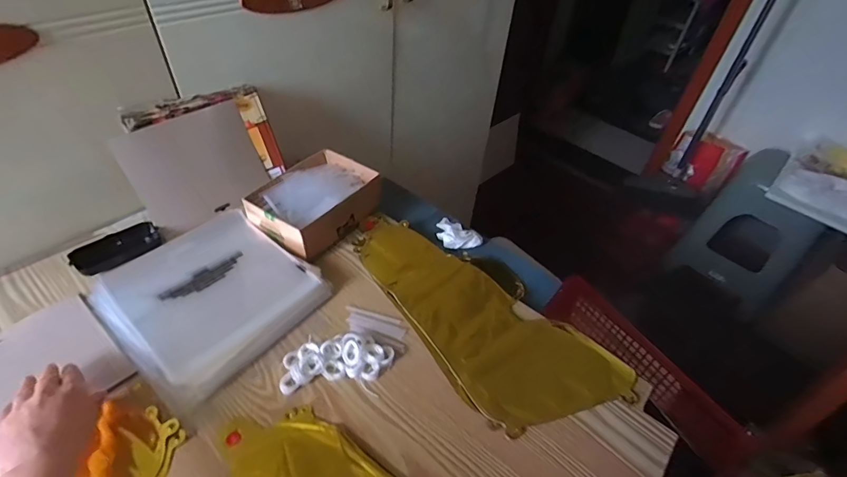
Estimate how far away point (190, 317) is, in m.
0.535
